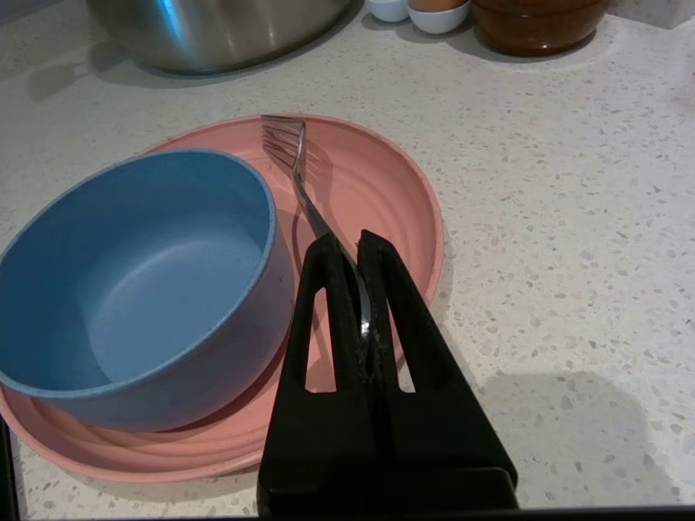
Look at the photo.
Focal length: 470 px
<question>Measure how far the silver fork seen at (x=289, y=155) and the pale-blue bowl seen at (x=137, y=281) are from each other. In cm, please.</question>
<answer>10.4</answer>
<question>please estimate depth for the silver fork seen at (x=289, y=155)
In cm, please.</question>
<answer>25.4</answer>
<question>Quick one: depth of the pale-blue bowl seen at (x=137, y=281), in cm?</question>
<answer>22.9</answer>
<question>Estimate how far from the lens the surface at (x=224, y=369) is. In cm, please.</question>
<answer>15.7</answer>
